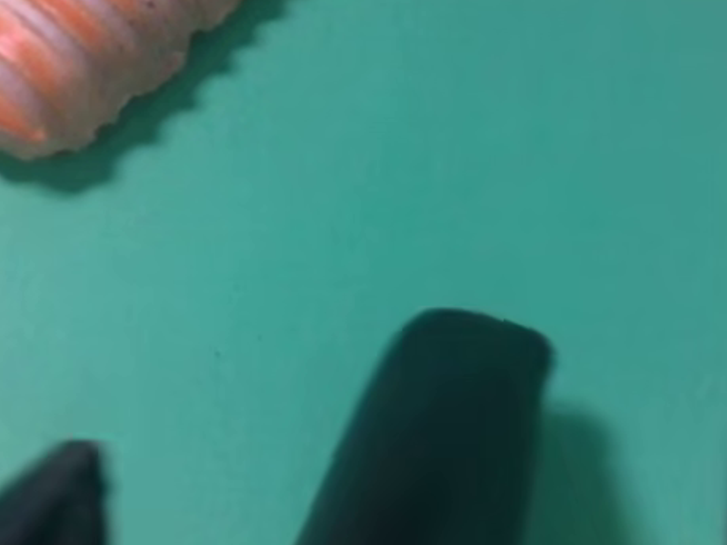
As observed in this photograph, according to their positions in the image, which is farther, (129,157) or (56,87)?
(129,157)

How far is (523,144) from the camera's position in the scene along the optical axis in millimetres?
317

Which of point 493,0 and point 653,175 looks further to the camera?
point 493,0

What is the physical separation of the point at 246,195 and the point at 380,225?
0.05 metres

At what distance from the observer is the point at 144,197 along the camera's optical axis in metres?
0.31

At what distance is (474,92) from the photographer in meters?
0.33

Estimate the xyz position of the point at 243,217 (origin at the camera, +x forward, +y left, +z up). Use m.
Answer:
(0.307, 0.039, 0.018)

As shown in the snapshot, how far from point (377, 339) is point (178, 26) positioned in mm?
126

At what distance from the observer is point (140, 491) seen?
0.27m

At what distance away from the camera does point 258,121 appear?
32.5 cm

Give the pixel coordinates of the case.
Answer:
(426, 468)

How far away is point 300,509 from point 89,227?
0.12 meters

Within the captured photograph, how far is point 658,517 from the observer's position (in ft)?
0.85

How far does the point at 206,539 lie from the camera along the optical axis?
26.0cm

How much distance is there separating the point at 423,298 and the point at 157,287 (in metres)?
0.08

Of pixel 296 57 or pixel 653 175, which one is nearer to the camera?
pixel 653 175

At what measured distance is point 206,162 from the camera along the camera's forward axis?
317 mm

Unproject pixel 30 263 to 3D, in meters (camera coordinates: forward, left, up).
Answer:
(0.302, 0.104, 0.003)
